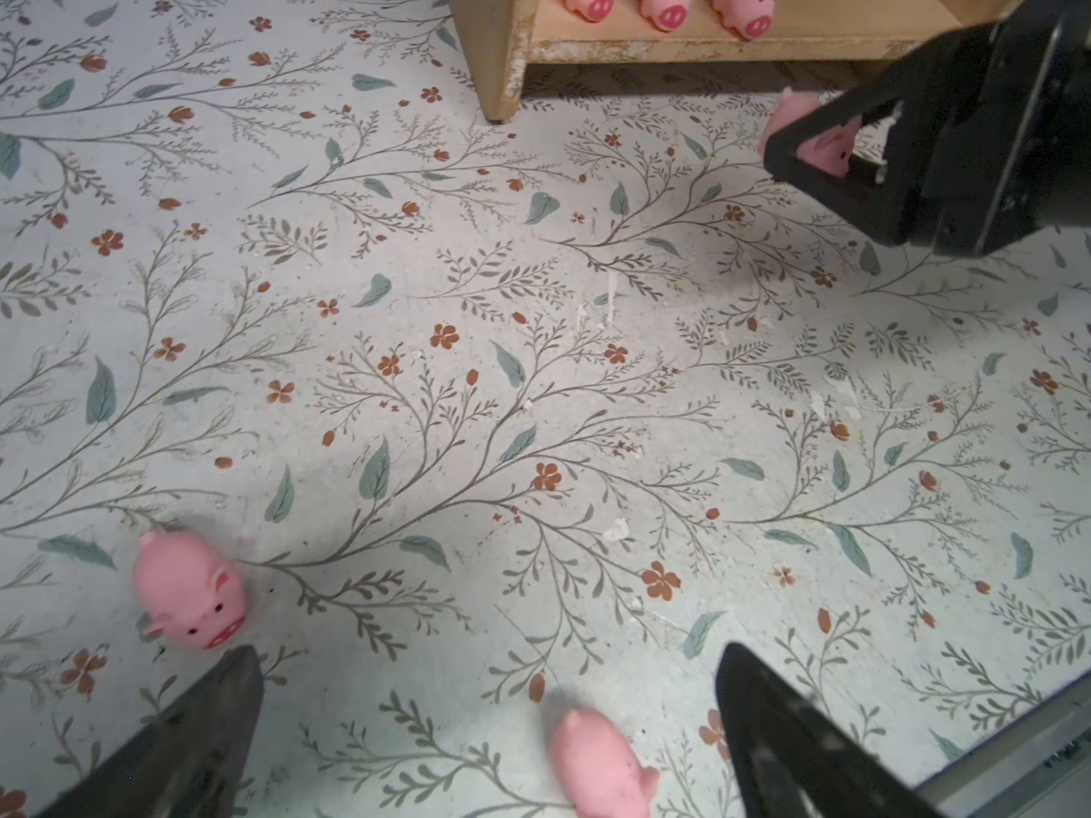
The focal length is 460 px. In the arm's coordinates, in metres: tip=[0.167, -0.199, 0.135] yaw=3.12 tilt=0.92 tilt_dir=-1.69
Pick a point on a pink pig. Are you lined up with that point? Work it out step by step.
Pink pig: at (185, 577)
Going straight down, the gripper lands at: (448, 660)
Error right in the image ≈ -0.106 m
Error up in the image ≈ 0.029 m
Image right, in the arm's axes = (cos(yaw), sin(yaw)) = (cos(3.12), sin(3.12)) = (-1.000, 0.022)
Image up, in the arm's axes = (-sin(yaw), cos(yaw)) = (-0.022, -1.000)
Move = error right · image right + error up · image up = -0.106 · (-1.000, 0.022) + 0.029 · (-0.022, -1.000) = (0.105, -0.031) m
Target = tip + move = (0.167, -0.199) + (0.105, -0.031) = (0.272, -0.230) m
Length of the move = √(0.105² + (-0.031)²) = 0.109 m
Lined up (within 0.02 m)? 0.109 ≥ 0.02, so no
